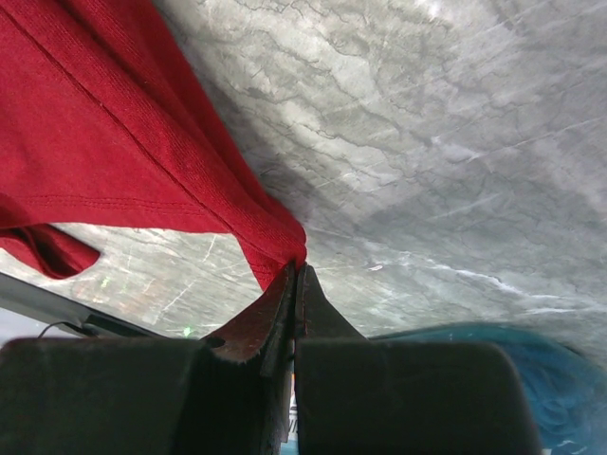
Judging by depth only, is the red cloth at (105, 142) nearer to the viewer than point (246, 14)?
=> no
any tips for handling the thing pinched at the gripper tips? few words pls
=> keep a firm pinch, lift slowly
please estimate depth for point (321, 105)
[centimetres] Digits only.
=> 11.7
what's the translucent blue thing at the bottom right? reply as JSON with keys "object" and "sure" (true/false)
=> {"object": "translucent blue item, maybe plastic", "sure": false}
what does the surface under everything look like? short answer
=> grey, marbled, slightly shiny
